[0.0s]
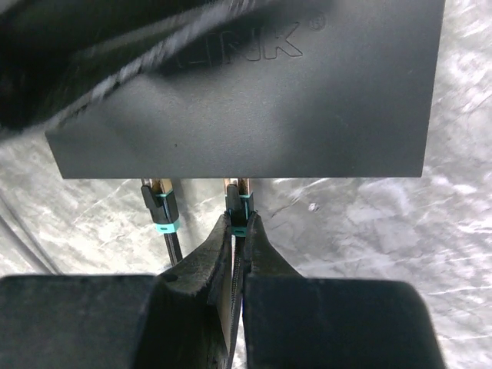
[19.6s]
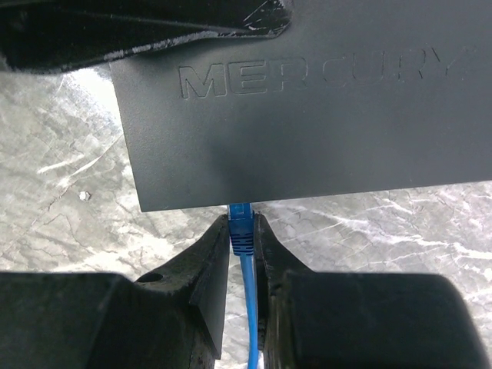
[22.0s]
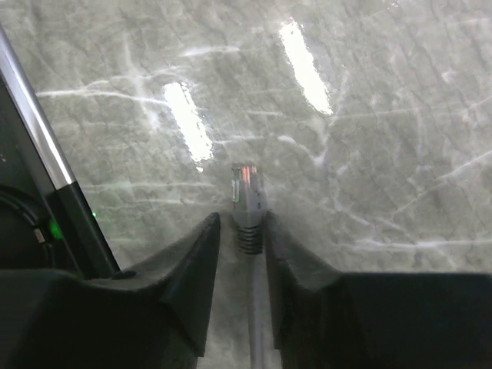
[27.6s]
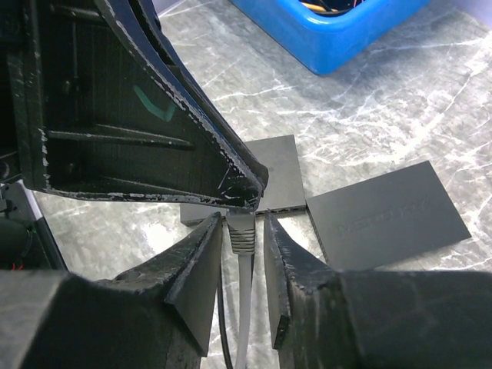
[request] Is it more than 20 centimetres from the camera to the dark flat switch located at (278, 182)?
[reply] Yes.
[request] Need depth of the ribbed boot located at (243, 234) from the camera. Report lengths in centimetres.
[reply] Close to 13.9 centimetres.
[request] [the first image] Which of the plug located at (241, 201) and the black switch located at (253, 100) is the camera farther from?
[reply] The plug is further.
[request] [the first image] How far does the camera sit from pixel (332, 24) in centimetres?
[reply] Roughly 10.0 centimetres from the viewpoint.
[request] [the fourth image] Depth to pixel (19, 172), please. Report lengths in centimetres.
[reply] Depth: 10.7 centimetres.
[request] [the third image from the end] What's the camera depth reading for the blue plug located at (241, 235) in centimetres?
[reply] Approximately 14.4 centimetres.
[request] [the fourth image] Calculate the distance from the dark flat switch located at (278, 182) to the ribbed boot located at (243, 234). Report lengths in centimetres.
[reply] ~24.8 centimetres
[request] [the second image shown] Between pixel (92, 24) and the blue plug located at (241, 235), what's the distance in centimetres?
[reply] Roughly 10.1 centimetres in a straight line.
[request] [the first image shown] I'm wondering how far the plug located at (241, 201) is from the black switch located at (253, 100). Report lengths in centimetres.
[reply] About 4.8 centimetres apart.
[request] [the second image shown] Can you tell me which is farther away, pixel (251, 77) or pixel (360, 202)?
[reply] My answer is pixel (360, 202).
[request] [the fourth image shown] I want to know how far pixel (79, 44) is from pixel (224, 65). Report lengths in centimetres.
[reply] Just about 41.9 centimetres.
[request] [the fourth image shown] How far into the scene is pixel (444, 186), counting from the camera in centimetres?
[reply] Approximately 37.8 centimetres.
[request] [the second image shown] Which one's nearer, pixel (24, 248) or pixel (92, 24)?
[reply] Pixel (92, 24).
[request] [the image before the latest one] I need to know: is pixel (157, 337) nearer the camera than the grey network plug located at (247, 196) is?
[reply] Yes.
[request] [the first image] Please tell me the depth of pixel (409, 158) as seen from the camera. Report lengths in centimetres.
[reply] Its depth is about 11.2 centimetres.
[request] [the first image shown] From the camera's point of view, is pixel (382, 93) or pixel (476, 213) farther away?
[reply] Pixel (476, 213) is the more distant one.
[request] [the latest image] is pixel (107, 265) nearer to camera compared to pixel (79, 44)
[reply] No.
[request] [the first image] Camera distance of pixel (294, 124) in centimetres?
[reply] 11.5 centimetres from the camera.
